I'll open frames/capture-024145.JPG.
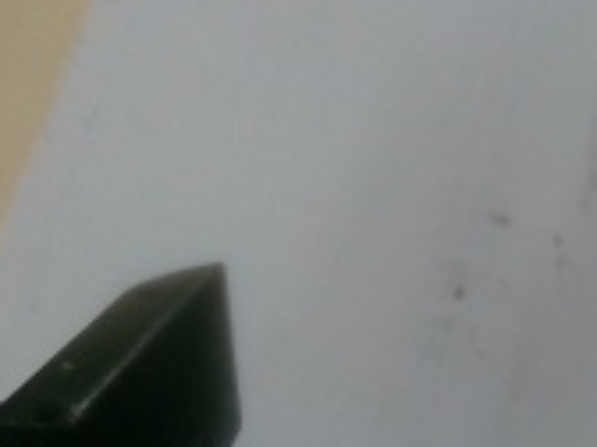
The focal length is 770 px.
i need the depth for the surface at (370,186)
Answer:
30.9 centimetres
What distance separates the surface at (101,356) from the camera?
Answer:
8.1 centimetres
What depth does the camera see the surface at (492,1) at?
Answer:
30.4 centimetres
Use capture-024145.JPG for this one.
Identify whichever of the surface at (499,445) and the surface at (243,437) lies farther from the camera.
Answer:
the surface at (243,437)
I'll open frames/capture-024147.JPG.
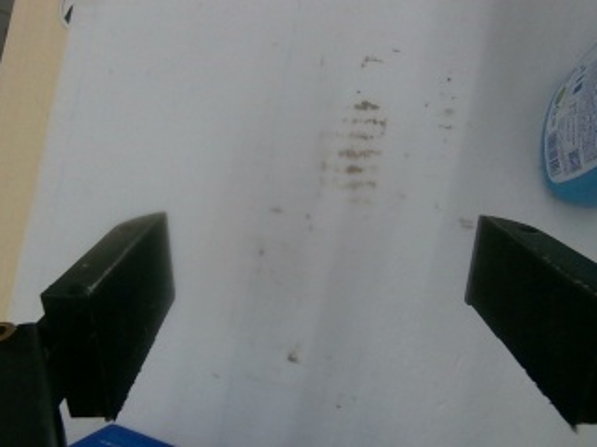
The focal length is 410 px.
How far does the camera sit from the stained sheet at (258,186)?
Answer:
29.2 centimetres
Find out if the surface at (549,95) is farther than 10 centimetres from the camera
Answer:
yes
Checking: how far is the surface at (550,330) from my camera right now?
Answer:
7.8 centimetres
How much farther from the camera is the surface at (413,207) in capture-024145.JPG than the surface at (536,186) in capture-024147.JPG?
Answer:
4.4 centimetres
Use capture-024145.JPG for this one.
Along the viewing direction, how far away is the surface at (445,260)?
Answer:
29.0 centimetres
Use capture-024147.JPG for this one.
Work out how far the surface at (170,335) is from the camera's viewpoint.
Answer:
29.4 centimetres
